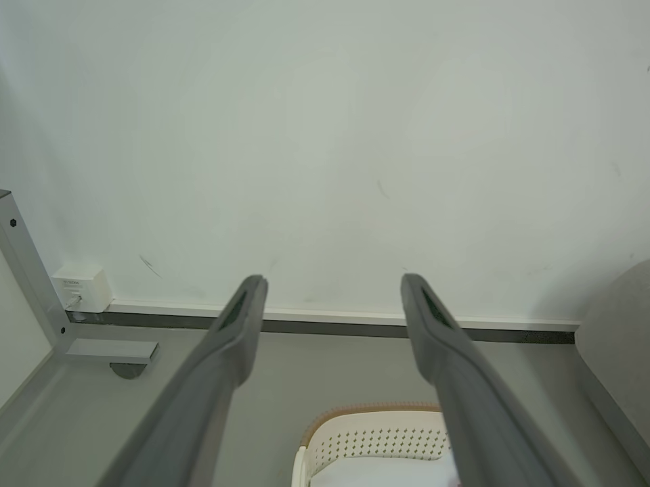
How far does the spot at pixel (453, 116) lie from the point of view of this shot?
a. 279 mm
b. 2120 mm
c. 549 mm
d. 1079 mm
c
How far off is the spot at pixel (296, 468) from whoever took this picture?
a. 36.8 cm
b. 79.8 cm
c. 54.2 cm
a
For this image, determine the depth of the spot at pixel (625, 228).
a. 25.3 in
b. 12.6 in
a
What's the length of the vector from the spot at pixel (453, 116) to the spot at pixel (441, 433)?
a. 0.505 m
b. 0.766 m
a
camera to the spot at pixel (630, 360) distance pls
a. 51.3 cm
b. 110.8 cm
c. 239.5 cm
a
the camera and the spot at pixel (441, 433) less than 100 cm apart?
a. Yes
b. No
a
